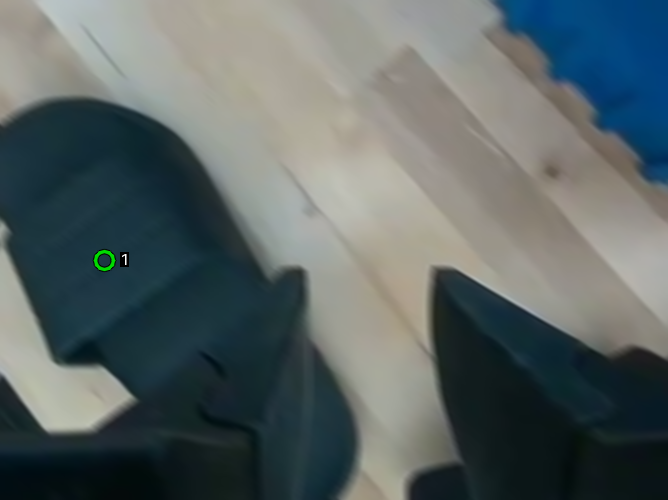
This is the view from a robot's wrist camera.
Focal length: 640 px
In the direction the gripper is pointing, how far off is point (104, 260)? In the pointing direction, the distance still to close between the jaws and point (104, 260) is 14.3 cm.
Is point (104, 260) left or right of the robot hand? With the gripper as reference, point (104, 260) sits to the left.
